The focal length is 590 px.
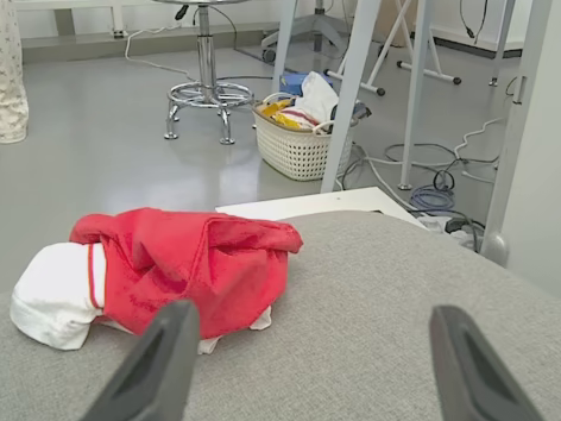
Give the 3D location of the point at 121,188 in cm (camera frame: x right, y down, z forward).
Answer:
(-42.7, -5.7, 159.2)

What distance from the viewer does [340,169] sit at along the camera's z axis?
4.728 ft

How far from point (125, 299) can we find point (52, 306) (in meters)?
0.07

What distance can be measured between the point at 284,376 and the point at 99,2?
2904 millimetres

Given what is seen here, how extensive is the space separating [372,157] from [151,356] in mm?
1719

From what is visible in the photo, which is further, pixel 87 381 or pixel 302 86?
pixel 302 86

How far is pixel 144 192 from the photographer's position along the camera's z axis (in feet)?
5.11

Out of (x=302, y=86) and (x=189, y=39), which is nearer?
(x=302, y=86)

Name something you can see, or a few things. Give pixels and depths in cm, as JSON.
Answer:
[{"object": "garment", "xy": [165, 276], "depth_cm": 36.0}, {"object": "stool", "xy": [201, 42], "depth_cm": 187.8}, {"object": "basket", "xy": [295, 138], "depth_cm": 154.6}]

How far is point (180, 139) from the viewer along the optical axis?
1.93 m

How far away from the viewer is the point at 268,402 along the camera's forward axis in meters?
0.34

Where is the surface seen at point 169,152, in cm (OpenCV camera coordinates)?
(-34.1, -17.4, 182.8)

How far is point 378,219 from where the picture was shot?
2.007 ft

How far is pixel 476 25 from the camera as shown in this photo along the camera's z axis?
8.457 feet

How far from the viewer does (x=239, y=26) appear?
124.04 inches

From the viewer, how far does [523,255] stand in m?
0.77

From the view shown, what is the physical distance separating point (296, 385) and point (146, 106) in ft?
6.84

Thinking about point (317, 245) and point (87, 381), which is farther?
point (317, 245)
